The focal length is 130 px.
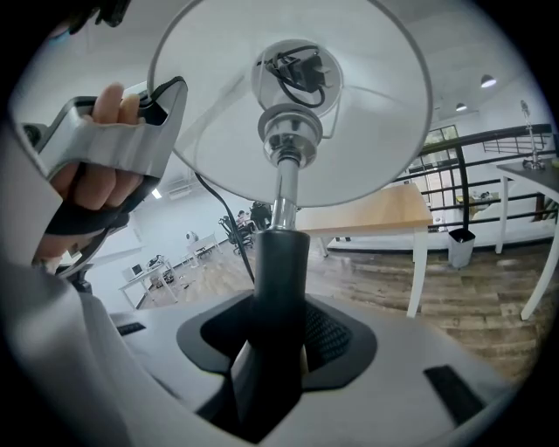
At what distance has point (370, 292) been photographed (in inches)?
37.15

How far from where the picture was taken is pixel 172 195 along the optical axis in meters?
4.548

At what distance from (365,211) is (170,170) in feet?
20.080

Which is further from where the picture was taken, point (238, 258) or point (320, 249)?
point (238, 258)

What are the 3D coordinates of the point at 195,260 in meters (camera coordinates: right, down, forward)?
(-2.831, 1.279, 3.865)

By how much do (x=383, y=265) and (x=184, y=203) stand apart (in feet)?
21.199

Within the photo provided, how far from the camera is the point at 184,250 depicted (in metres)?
4.595

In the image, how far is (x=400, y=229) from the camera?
1.420 feet

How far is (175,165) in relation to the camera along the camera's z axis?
157.03 inches

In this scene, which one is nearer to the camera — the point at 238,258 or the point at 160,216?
the point at 238,258

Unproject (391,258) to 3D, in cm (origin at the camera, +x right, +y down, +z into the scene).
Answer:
(122.6, 40.3, 116.9)

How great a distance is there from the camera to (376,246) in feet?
4.594

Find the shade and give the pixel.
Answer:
[348, 131]

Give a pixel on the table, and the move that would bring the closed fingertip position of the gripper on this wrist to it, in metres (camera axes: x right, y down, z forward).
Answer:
(383, 209), offset (0.561, -0.119, 0.491)

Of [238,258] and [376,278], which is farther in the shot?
[238,258]

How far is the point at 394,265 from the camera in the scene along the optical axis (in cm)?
106.6

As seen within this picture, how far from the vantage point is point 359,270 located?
49.97 inches

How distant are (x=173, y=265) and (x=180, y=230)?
58.21 inches

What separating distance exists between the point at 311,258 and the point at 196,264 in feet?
13.144
